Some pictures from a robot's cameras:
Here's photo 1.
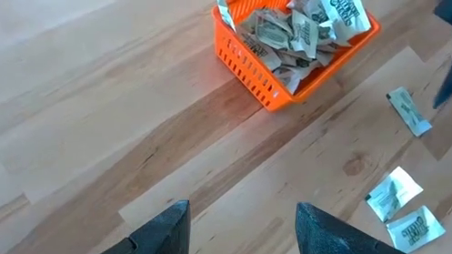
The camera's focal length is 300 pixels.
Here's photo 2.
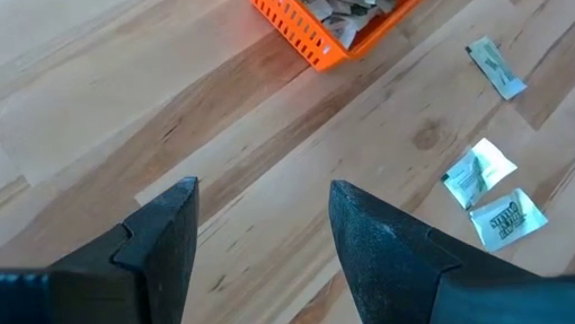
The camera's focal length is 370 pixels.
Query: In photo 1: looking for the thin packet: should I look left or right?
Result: right
